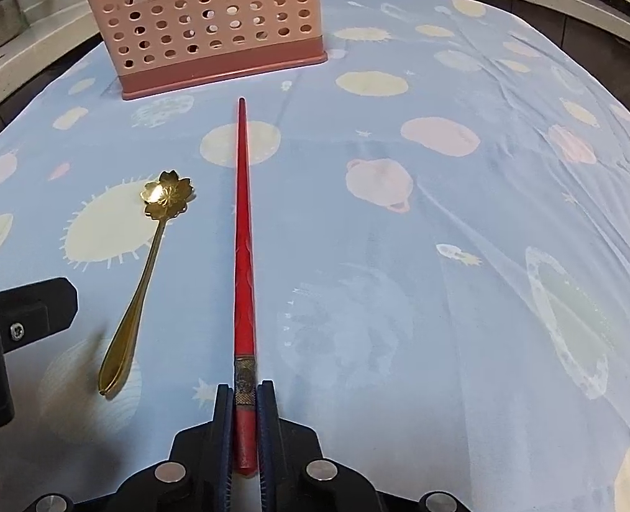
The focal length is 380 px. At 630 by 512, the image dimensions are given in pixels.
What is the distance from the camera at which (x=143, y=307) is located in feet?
0.482

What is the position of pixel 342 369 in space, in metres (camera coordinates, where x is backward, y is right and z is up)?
(-0.128, 0.010, -0.038)

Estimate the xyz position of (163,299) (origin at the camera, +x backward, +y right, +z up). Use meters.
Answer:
(-0.149, -0.062, -0.017)

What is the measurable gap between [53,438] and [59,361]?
0.034 meters

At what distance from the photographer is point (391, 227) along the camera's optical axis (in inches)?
6.75

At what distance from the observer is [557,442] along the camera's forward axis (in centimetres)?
10.5

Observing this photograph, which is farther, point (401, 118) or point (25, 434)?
point (401, 118)

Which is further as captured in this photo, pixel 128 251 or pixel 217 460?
pixel 128 251

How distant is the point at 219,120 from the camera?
0.242 metres

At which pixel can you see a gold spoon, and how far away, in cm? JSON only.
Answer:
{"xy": [145, 268], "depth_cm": 16.1}

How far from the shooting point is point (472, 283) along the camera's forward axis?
0.493 feet

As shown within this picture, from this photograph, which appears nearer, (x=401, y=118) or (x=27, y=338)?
(x=27, y=338)

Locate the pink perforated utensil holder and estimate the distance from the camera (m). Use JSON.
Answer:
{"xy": [205, 14], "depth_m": 0.254}

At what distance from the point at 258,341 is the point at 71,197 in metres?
0.160

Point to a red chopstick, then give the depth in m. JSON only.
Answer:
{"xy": [243, 257], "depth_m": 0.157}

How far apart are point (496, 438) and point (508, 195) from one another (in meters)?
0.127

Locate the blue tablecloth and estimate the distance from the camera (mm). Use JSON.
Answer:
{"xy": [463, 257], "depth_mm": 159}

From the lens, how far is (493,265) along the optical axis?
15.6 cm

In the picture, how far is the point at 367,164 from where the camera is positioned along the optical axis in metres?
0.201

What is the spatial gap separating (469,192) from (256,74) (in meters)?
0.199

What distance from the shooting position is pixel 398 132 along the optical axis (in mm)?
223
